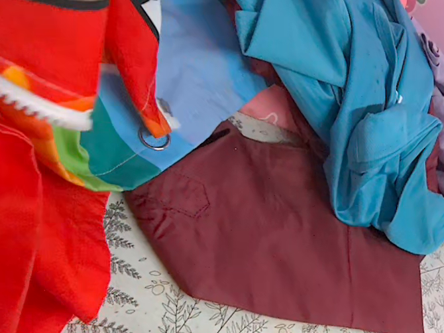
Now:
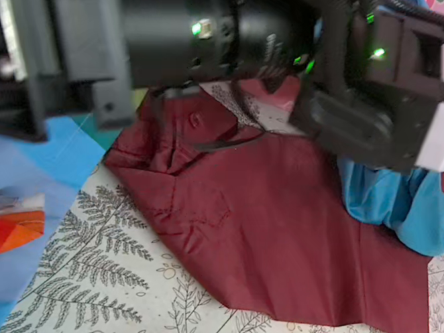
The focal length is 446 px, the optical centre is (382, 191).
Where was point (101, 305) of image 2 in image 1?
[91, 325]
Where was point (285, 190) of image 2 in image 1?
[271, 201]
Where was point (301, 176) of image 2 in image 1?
[286, 186]
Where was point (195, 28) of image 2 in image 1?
moved
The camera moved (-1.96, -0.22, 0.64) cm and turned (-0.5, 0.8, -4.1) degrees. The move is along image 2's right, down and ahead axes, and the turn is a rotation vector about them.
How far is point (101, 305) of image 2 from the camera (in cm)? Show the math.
Same point in image 1: (91, 325)
Lens distortion: small, but non-square pixels can throw off triangulation
Depth: about 25.7 cm
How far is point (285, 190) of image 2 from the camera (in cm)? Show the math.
Same point in image 1: (271, 201)
Lens distortion: small
Without the rotation = (271, 201) rotated by (0.5, -0.8, 4.1) degrees = (264, 189)
Shift in x = 264 - 285 = -21 px
Pixels from centre = 264 - 382 = -118 px
Depth = (focal length * move right - pixels from centre * move ahead) / shift = (446 * (-1.96) - (-118) * 0.64) / (-21) = (-874.16 - (-75.52)) / (-21) = -798.64 / (-21) = 38.0 cm
